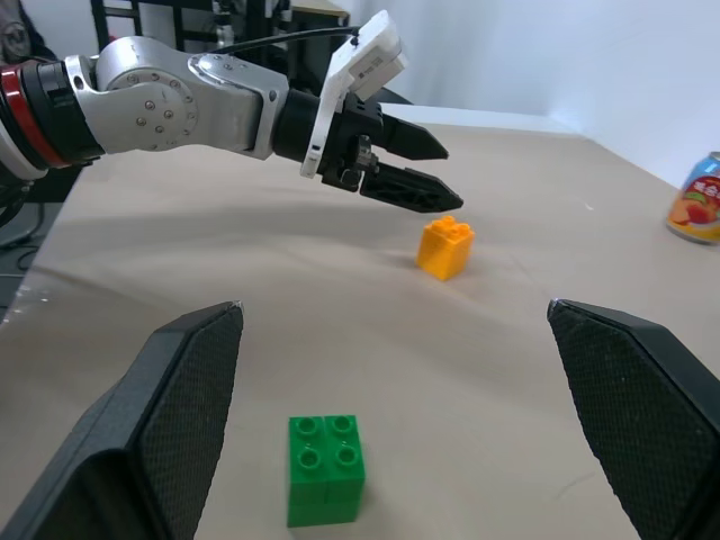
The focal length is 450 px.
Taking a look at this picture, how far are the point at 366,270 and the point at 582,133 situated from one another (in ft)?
2.077

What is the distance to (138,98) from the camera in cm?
26.8

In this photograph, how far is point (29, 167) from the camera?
0.285 m

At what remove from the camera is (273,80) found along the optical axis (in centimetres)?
31.2

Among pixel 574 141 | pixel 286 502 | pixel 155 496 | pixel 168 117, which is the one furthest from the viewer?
pixel 574 141

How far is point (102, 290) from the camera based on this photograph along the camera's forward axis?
311 mm

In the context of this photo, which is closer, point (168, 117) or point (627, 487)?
point (627, 487)

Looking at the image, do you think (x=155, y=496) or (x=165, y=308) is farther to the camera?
(x=165, y=308)

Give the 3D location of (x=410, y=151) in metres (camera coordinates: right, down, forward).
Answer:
(0.046, -0.098, 0.366)

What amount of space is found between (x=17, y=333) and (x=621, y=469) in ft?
1.056

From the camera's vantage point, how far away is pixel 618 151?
72.5 cm

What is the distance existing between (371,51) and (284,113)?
2.88 inches

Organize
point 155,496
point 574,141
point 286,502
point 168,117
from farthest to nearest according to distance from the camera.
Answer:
point 574,141, point 168,117, point 286,502, point 155,496

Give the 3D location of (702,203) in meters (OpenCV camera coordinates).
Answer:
(0.387, -0.075, 0.486)

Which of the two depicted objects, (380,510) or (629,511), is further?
(380,510)

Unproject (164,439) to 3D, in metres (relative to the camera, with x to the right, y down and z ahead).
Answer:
(-0.027, 0.024, 0.063)

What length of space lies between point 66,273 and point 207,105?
162mm

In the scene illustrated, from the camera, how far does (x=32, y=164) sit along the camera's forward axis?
0.286 meters

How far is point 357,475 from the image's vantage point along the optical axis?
0.189 metres

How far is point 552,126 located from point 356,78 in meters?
0.659

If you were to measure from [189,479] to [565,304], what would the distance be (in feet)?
0.268

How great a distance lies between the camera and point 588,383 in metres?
0.087

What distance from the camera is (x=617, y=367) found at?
0.254ft
